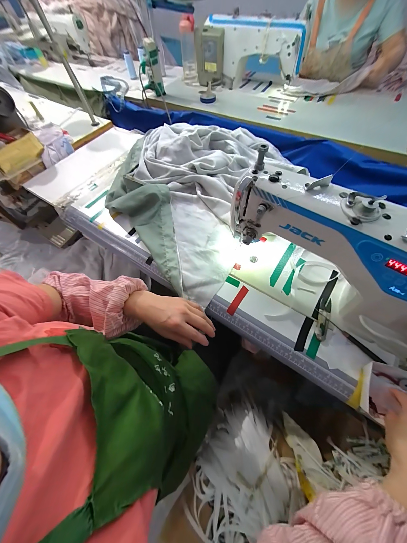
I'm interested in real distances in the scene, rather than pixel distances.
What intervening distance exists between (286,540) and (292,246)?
51.2 cm

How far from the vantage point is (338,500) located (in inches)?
9.05

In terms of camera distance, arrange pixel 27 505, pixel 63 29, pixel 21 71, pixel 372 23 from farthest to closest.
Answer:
pixel 21 71 > pixel 63 29 > pixel 372 23 > pixel 27 505

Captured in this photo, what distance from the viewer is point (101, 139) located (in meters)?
0.854

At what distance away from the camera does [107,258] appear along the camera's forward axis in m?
0.860

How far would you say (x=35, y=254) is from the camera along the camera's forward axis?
1.468 m

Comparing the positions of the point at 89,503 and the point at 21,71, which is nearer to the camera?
the point at 89,503

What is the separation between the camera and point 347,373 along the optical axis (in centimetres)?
37.0

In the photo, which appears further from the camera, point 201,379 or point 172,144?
point 172,144

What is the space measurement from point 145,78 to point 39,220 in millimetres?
1390

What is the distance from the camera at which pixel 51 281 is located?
37.5 cm

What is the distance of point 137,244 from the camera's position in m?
0.549

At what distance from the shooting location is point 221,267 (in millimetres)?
494

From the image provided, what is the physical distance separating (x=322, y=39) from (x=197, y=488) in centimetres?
212.3

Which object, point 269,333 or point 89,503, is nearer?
point 89,503

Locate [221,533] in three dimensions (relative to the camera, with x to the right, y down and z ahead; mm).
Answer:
(43, 630, 462)

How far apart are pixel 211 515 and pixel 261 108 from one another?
148.2cm

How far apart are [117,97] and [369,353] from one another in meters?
1.562

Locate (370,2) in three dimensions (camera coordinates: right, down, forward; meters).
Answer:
(0.769, -1.239, 0.885)

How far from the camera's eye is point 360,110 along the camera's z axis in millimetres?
894

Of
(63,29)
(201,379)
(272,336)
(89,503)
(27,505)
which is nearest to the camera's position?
(27,505)

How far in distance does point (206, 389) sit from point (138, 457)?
0.332m

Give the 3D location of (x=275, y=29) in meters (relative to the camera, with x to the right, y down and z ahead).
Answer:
(0.293, -0.991, 0.784)
